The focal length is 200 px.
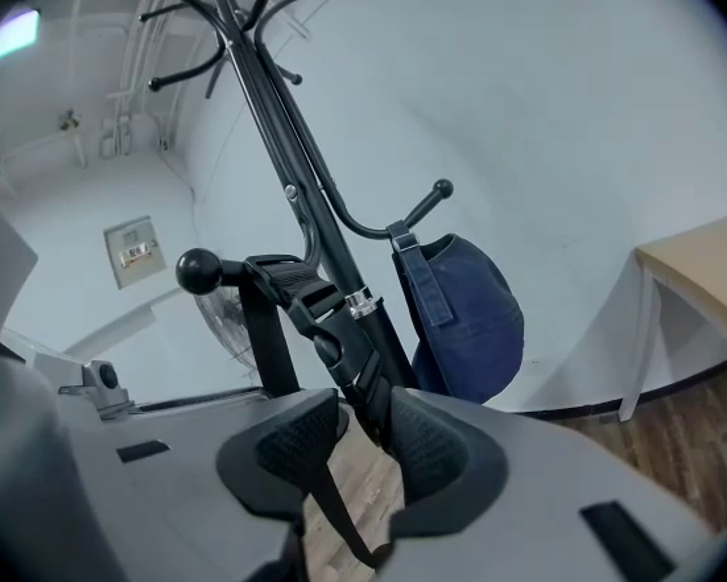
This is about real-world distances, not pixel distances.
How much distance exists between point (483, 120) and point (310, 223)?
26.15 inches

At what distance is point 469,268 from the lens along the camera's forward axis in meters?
0.177

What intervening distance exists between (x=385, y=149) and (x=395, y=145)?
0.037 metres

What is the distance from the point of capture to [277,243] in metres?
1.110

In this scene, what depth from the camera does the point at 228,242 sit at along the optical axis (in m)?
1.445

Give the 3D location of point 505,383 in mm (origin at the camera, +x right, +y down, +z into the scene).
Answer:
(151, 98, 176)

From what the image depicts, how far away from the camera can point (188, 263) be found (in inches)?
2.86

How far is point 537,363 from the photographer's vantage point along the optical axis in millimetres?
630

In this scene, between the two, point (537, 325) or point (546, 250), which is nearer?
point (546, 250)

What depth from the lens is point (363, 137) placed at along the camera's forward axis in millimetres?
642

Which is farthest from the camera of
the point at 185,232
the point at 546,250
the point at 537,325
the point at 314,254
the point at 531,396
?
the point at 185,232

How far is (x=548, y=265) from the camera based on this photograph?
0.508 m

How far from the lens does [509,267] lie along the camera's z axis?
0.578 m

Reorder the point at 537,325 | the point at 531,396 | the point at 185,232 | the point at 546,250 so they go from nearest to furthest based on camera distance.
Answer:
the point at 546,250 < the point at 537,325 < the point at 531,396 < the point at 185,232

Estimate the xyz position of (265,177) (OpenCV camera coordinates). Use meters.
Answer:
(-0.549, -0.640, 0.974)

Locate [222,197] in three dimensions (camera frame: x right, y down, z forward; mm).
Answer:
(-1106, -734, 1293)

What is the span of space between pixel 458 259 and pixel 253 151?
1.333m

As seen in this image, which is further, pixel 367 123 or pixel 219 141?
pixel 219 141

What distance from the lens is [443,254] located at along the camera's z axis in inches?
7.20

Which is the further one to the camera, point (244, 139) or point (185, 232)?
point (185, 232)

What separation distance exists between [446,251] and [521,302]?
63.1 centimetres

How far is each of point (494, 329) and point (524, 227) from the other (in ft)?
1.824

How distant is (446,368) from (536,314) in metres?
0.662
